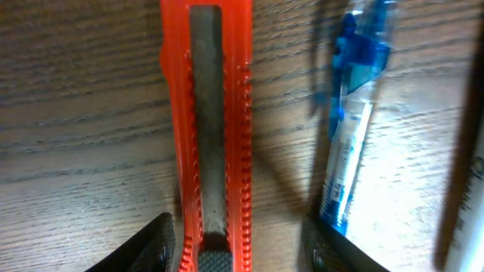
The left/right gap between the gripper fingers and the pen at (361,48) measures 3.6 cm right.
Viewed through the wrist-mounted camera, the pen at (361,48) is displaced vertically from the gripper's boresight by 6.4 cm up.
The image puts the pen at (361,48) at a depth of 7.3 cm.
